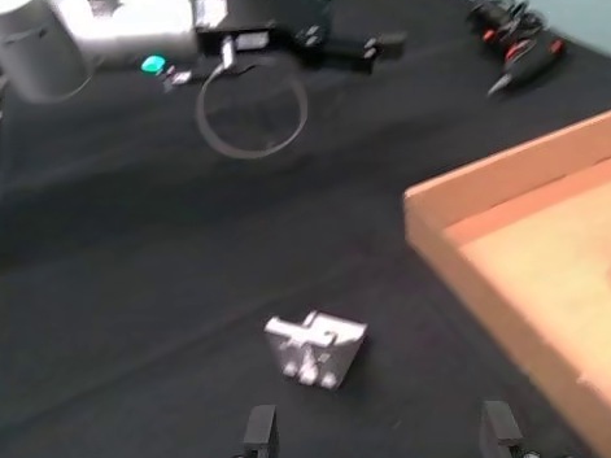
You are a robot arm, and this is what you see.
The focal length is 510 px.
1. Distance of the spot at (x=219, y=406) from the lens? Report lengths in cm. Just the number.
26.9
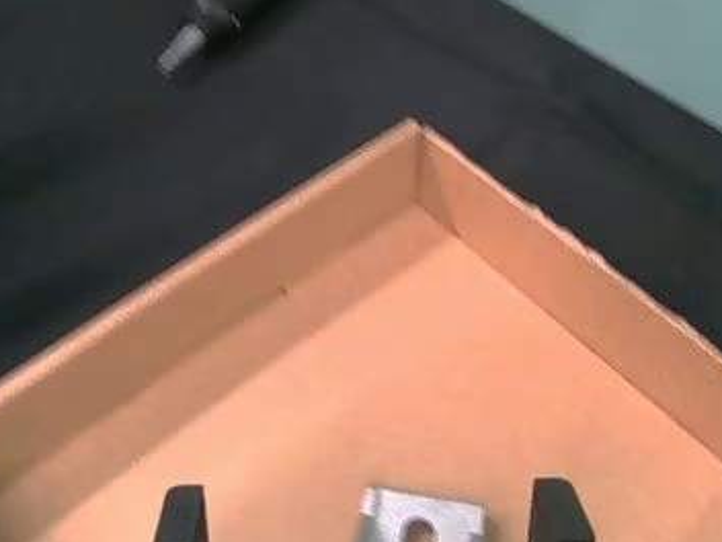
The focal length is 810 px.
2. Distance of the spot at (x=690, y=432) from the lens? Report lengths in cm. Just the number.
26.5
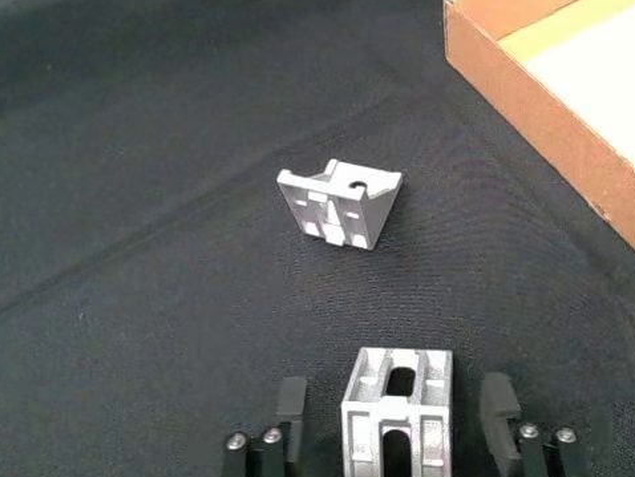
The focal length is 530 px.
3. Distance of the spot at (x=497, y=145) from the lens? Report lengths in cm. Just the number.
23.7
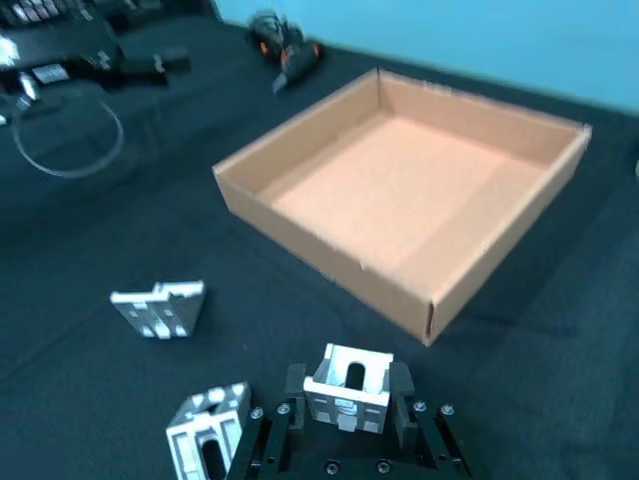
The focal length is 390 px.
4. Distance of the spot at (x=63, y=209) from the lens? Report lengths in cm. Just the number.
36.1
